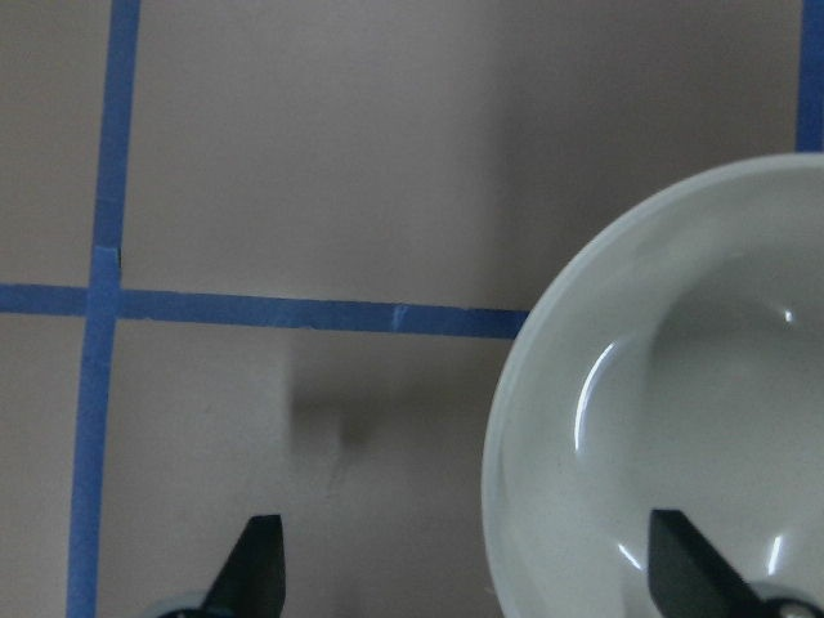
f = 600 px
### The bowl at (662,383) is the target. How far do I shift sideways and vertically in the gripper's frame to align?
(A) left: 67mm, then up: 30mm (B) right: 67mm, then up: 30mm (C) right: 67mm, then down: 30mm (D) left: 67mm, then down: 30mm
B

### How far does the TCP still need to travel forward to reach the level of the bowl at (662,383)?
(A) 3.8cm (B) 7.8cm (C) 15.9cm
A

